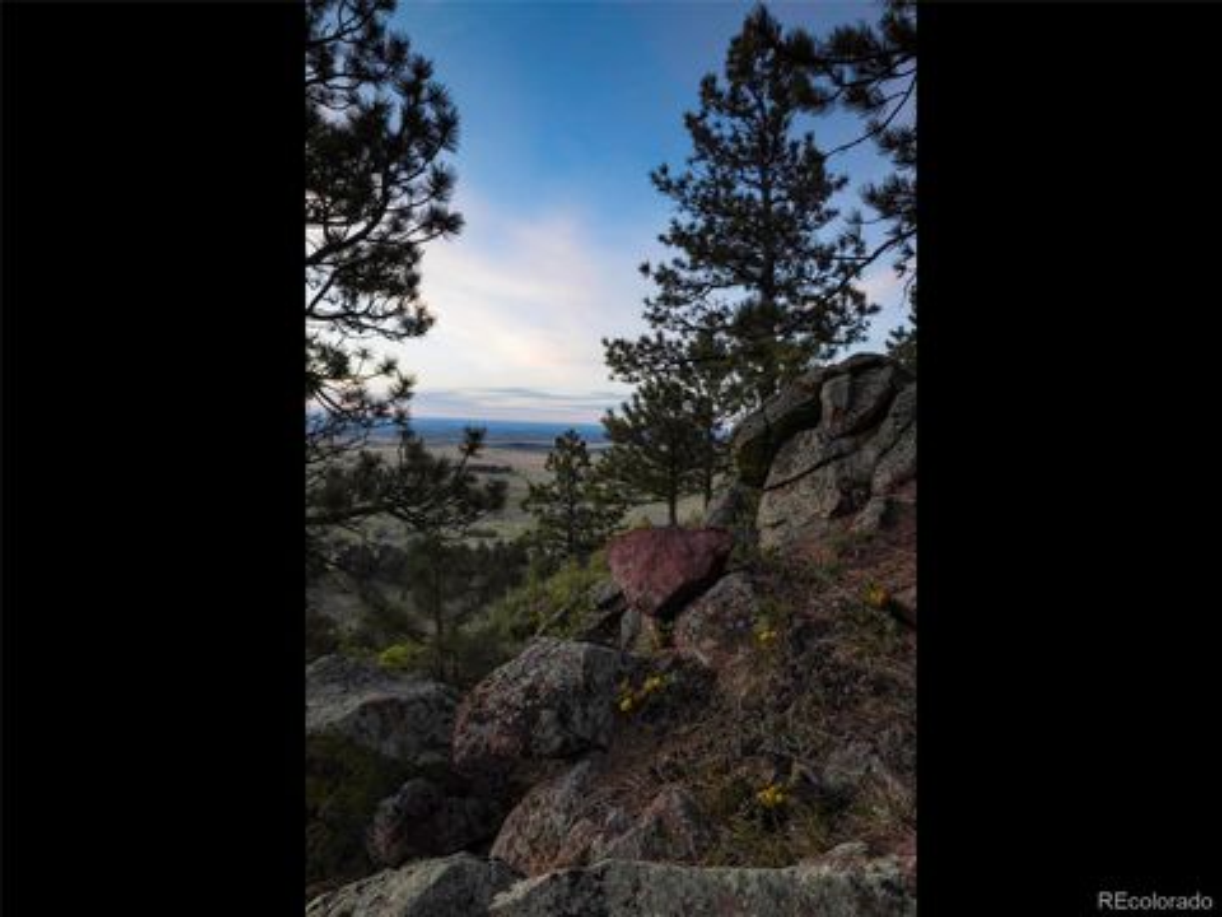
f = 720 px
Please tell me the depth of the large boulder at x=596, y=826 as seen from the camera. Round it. 3.6 m
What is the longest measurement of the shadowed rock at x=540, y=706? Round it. 1.2 m
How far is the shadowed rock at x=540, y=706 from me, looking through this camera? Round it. 4.3 m
